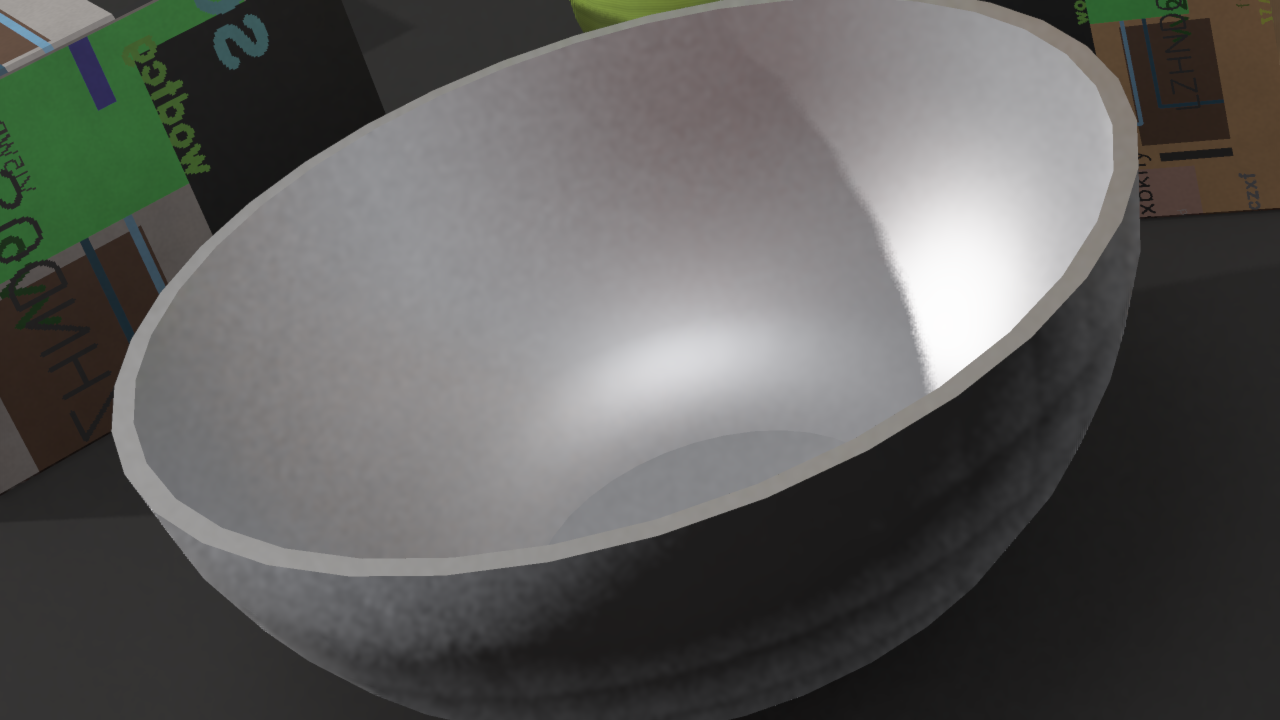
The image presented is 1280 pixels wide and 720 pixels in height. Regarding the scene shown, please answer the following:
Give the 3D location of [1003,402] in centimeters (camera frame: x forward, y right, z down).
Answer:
(24.7, 4.0, 0.5)

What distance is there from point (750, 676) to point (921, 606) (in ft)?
0.073

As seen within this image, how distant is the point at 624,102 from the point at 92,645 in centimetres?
12.0

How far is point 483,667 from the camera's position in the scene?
252 mm

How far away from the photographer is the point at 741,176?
35.4 cm

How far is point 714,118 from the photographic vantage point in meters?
0.353

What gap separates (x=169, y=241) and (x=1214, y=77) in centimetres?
18.3

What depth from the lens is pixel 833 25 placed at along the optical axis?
0.339 m

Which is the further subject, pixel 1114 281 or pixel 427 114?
pixel 427 114

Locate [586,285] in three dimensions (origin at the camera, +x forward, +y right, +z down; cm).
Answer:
(35.7, -0.9, -1.2)

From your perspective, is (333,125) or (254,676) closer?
(254,676)

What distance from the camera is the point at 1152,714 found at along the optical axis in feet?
0.895

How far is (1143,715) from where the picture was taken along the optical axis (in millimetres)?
273

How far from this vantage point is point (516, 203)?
1.168 feet

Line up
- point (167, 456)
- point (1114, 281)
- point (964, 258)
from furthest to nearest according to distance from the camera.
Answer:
point (964, 258)
point (167, 456)
point (1114, 281)

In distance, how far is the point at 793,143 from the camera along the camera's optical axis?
1.146 ft

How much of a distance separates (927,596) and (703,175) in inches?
4.41
